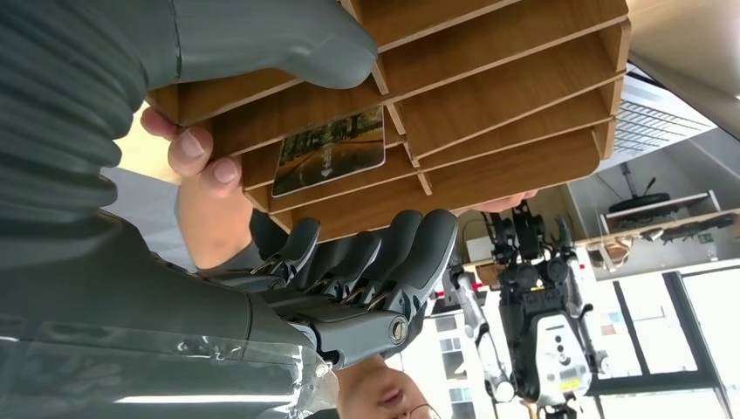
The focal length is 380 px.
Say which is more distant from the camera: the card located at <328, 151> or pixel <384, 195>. pixel <384, 195>
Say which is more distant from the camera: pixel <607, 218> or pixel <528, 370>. pixel <607, 218>
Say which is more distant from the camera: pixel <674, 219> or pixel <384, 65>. pixel <674, 219>
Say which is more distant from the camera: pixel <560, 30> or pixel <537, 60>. pixel <537, 60>
